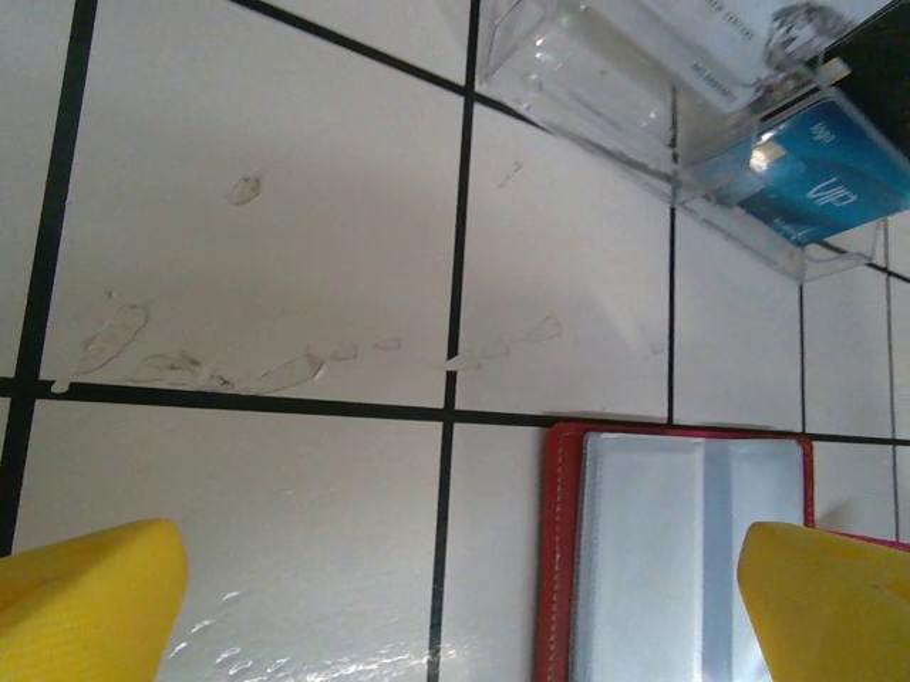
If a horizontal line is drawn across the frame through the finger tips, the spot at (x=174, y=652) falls below it.
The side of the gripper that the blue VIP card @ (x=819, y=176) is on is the right.
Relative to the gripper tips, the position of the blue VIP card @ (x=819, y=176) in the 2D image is higher.
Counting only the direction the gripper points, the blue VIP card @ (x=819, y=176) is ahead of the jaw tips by 159 mm.
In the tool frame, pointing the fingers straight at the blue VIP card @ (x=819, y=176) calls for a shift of 143 mm right and 34 mm up.
